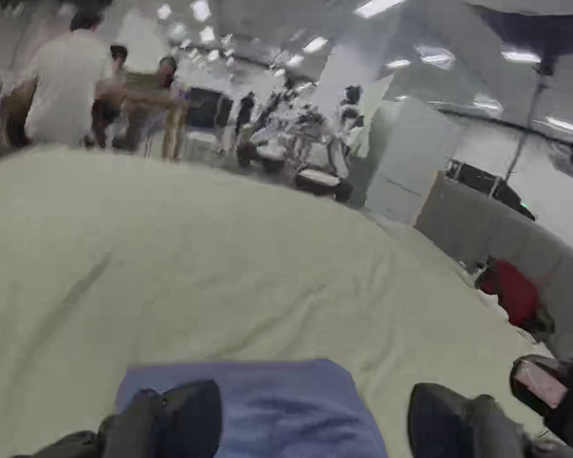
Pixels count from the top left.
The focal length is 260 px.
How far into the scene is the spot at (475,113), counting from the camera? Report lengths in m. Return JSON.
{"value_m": 6.110}
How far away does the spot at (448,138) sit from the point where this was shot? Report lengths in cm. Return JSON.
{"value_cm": 294.7}
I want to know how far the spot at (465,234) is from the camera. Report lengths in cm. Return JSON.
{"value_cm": 99.1}
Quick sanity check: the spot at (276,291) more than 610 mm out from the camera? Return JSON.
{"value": false}
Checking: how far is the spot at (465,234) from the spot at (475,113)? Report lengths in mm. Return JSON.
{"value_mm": 8049}
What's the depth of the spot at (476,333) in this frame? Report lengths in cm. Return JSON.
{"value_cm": 46.8}
